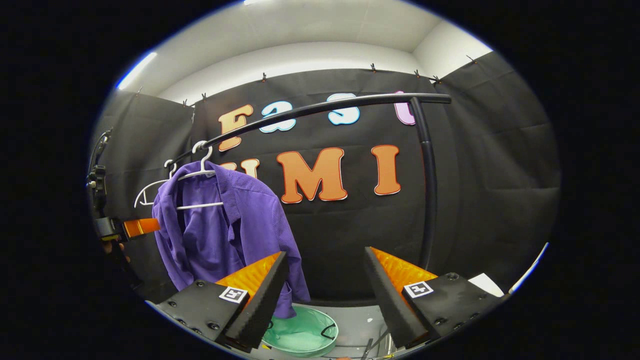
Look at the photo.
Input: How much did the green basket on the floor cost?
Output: The photo can't show what the green basket cost.
Input: Can you tell me whether the rail seen at column 325, row 107 or the shirt seen at column 220, row 230 is closer to the camera?
Output: rail
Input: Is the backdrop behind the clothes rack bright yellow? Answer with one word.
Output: No
Input: how far away is the upright post seen at column 427, row 190 from the camera in this shot
Use inches.
Output: 7.3
Input: depth of the spot at pixel column 187, row 178
Use inches.
Output: 13.6
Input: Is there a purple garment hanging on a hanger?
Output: Yes, a purple garment is hanging on a white hanger.
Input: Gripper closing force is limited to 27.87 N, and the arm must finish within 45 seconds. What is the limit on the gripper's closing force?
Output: 27.87 N
